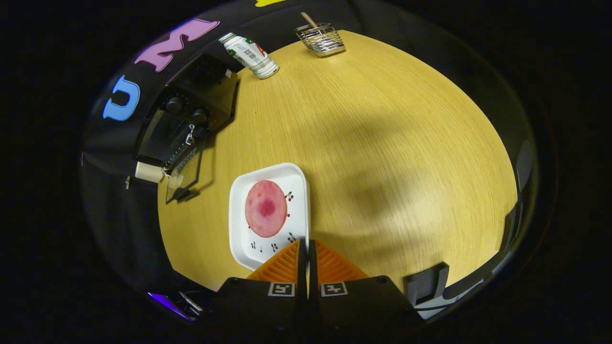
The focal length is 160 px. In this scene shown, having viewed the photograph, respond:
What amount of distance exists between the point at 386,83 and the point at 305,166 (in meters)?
0.196

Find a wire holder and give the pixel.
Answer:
(321,40)

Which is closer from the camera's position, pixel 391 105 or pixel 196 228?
pixel 391 105

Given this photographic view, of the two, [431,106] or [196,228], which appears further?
[196,228]

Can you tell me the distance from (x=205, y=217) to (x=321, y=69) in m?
0.435

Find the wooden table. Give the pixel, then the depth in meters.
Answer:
(383,157), 0.168 meters

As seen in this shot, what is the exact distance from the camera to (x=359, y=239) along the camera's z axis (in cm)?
16.1

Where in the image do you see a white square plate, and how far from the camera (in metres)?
(239, 229), 0.204 metres

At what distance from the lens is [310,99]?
0.746 feet

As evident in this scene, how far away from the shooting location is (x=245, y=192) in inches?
8.55

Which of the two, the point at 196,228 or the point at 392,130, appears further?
the point at 196,228

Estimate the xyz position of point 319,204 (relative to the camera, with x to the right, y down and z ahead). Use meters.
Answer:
(0.012, 0.036, 0.189)

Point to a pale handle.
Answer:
(148, 172)

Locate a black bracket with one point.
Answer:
[426, 283]

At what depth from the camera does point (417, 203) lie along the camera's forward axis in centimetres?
14.2

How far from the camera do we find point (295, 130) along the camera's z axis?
0.740 feet

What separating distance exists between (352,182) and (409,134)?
0.099m

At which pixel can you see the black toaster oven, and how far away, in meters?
(191, 112), 0.220 meters

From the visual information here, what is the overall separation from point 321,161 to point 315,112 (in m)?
0.091

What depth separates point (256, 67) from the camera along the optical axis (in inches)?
10.30

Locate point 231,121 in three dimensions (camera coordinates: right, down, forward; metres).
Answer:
(-0.183, -0.152, 0.309)

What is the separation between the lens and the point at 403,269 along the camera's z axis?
13.0 centimetres

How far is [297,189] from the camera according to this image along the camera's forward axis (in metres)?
0.178
